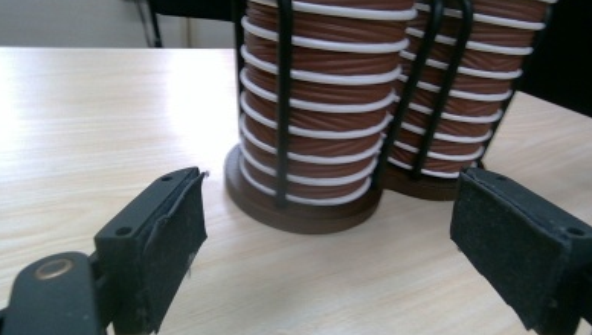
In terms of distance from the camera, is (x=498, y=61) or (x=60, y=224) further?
(x=498, y=61)

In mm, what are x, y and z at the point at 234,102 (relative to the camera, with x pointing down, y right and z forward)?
(-66, -63, 338)

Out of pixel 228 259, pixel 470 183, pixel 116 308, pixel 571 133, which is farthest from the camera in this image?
pixel 571 133

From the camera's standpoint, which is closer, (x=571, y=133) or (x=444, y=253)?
(x=444, y=253)

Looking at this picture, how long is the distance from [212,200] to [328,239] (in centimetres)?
7.4

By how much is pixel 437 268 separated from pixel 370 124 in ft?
0.28

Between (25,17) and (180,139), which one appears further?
(25,17)

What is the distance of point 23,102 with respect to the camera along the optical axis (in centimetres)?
28.0

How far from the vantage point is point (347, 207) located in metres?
0.20

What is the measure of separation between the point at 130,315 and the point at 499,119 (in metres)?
0.26

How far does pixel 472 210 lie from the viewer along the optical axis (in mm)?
89

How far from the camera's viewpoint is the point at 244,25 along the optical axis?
16.7 centimetres

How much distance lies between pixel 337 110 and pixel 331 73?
0.059ft

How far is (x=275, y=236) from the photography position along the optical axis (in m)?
0.18

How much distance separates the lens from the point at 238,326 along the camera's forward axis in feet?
0.45

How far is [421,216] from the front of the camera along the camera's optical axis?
21.6cm

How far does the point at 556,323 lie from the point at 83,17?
1609 mm

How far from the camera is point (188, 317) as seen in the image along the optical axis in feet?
0.45

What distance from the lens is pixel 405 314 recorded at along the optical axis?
153mm

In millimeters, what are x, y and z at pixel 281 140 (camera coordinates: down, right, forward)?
(-13, -7, 166)

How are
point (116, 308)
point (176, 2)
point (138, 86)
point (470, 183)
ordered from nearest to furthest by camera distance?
1. point (116, 308)
2. point (470, 183)
3. point (138, 86)
4. point (176, 2)

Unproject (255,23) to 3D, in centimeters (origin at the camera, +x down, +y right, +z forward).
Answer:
(-6.9, -1.9, 15.8)

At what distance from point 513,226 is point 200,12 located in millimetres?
1090
